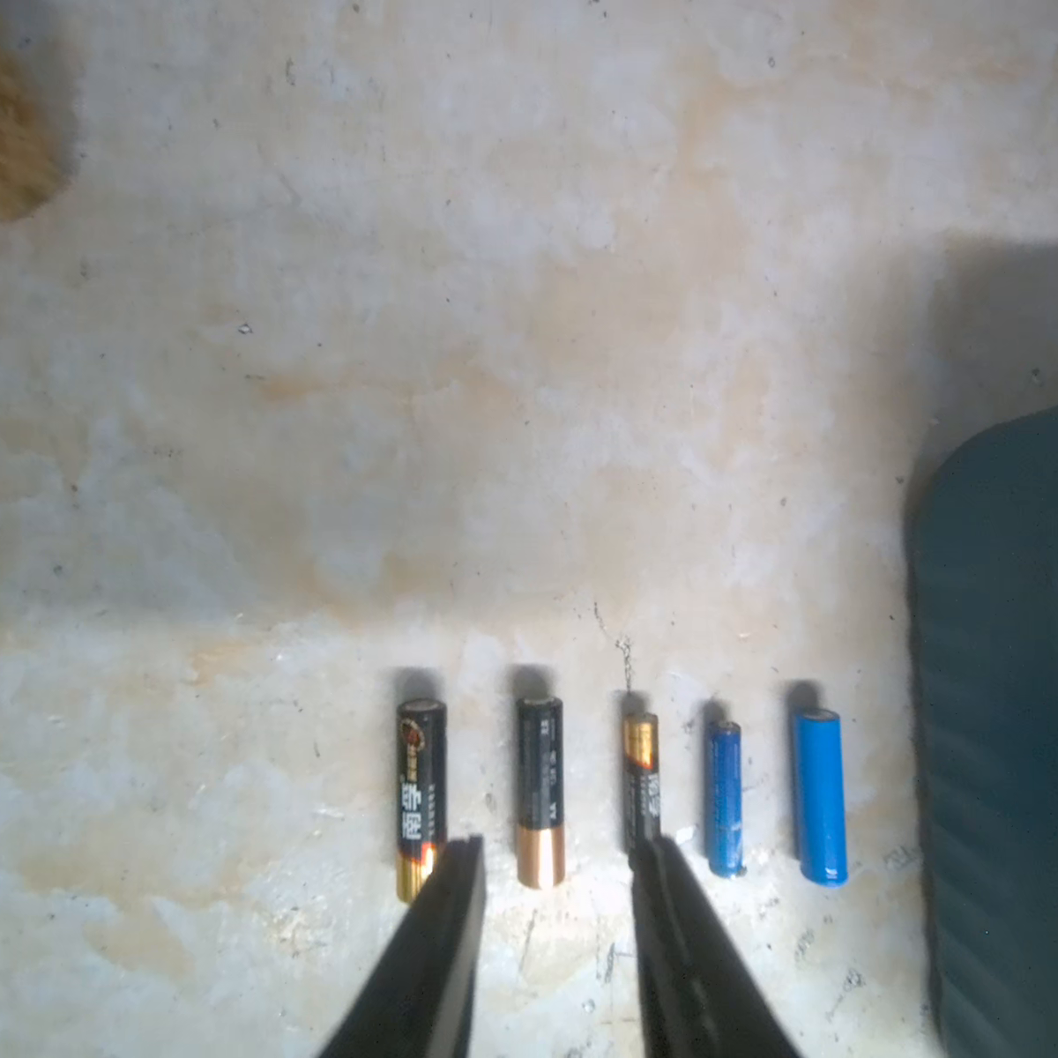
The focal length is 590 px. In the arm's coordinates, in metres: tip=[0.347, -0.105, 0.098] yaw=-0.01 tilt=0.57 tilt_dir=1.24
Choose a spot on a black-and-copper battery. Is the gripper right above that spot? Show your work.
Black-and-copper battery: pixel (540, 796)
Spot straight below the gripper: (526, 742)
Gap right in the picture ≈ 0.004 m
Gap up in the picture ≈ -0.014 m
Picture right, in the arm's axes = (cos(yaw), sin(yaw)) = (cos(-0.01), sin(-0.01)) = (1.000, -0.010)
Picture up, in the arm's axes = (-sin(yaw), cos(yaw)) = (0.010, 1.000)
Move = gap right × picture right + gap up × picture up = 0.004 × (1.000, -0.010) + (-0.014) × (0.010, 1.000) = (0.004, -0.014) m
New position = tip + move = (0.347, -0.105) + (0.004, -0.014) = (0.351, -0.119) m
Distance to move = √(0.004² + (-0.014)²) = 0.015 m
Lined up (within 0.02 m)? 0.015 < 0.02, so yes
